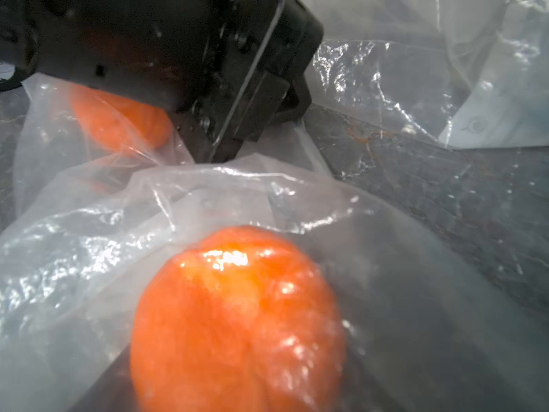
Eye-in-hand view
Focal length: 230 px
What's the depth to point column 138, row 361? about 6.1 centimetres
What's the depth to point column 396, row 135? about 16.5 centimetres
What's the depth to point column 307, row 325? about 6.7 centimetres
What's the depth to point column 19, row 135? about 20.5 centimetres
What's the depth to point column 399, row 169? about 15.6 centimetres
